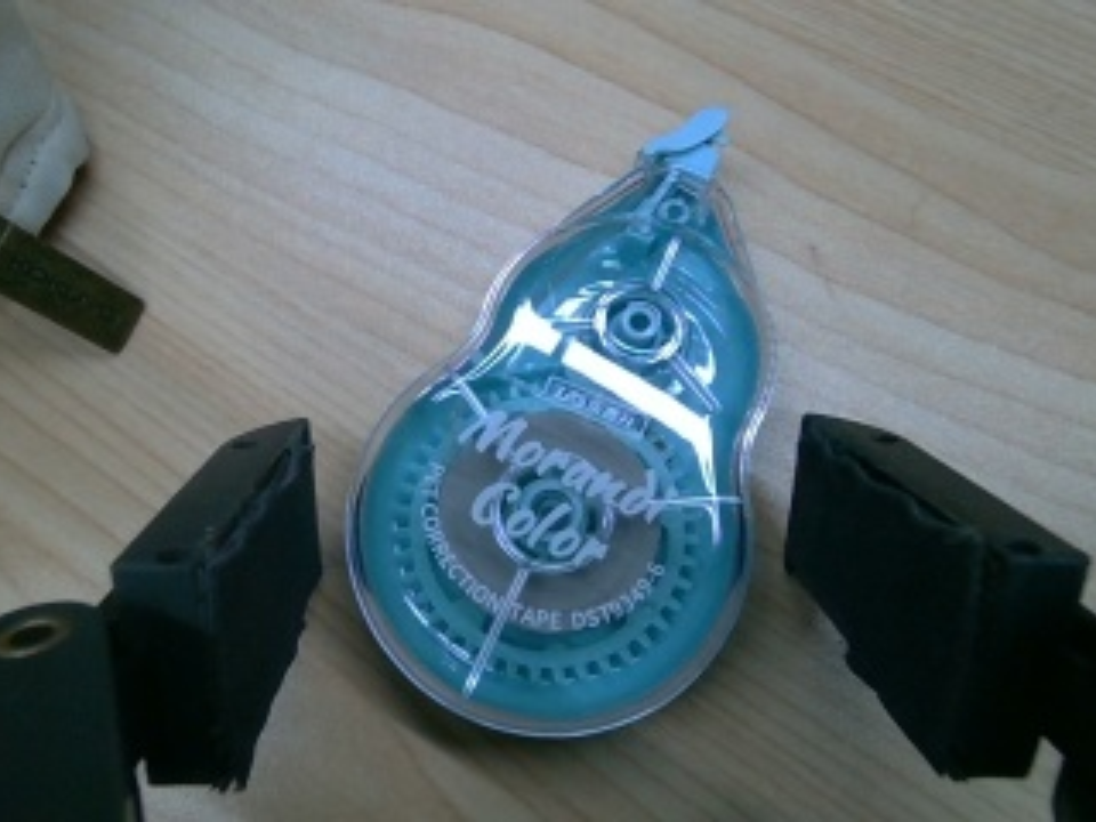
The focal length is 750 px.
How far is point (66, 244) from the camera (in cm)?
12.1
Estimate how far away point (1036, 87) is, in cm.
13.1
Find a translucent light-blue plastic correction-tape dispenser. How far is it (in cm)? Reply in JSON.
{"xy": [553, 539], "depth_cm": 9.0}
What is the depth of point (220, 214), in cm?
12.3
